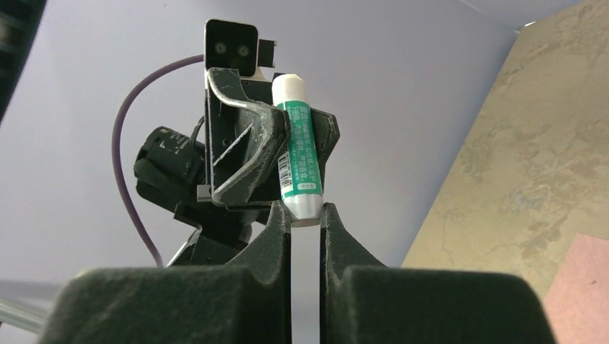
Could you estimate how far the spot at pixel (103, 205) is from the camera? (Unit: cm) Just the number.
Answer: 69
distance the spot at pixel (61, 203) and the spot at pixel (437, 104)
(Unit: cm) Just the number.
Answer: 87
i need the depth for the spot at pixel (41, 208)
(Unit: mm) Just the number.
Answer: 681
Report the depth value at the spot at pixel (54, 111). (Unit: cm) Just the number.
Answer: 66
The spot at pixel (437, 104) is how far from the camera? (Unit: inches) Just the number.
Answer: 28
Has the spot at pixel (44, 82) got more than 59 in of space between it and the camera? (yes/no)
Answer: no
